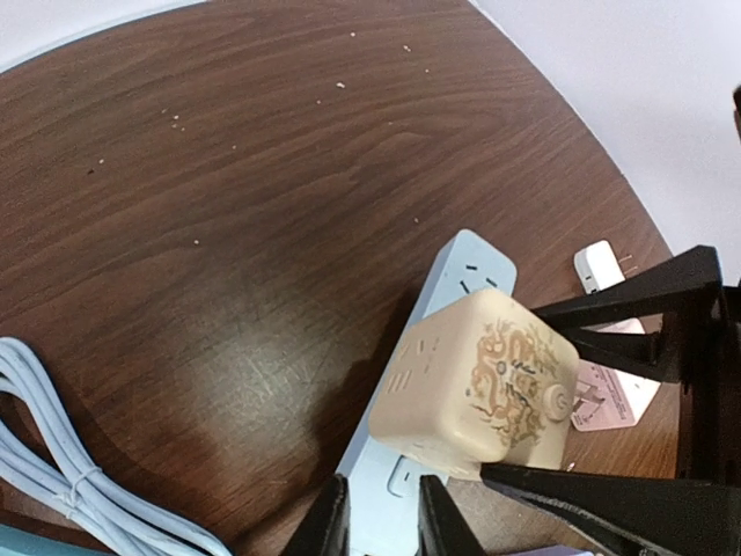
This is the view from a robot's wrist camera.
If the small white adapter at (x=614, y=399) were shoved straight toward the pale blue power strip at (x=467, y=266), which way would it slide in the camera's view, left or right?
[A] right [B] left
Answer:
B
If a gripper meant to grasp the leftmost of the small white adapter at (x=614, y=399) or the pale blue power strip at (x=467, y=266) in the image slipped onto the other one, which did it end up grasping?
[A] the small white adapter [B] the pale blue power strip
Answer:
A
